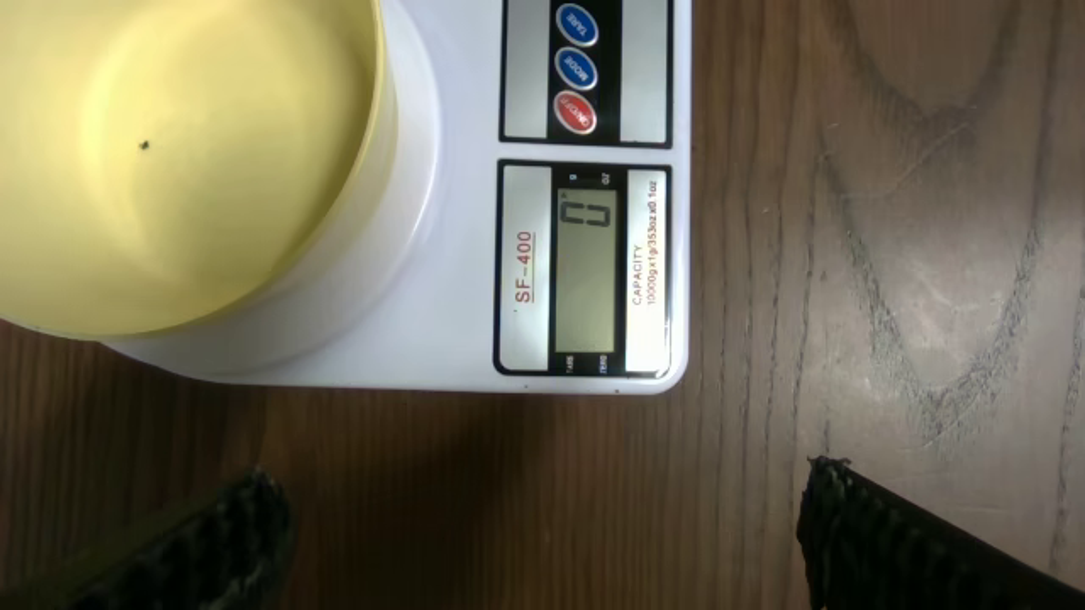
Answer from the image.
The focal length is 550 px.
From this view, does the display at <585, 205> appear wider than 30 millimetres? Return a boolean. false
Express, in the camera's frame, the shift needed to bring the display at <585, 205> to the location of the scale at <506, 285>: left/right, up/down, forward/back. left 25 millimetres, down 26 millimetres, back 2 millimetres
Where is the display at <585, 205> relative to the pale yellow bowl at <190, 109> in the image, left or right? right
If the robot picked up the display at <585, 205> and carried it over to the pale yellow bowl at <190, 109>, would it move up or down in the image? up
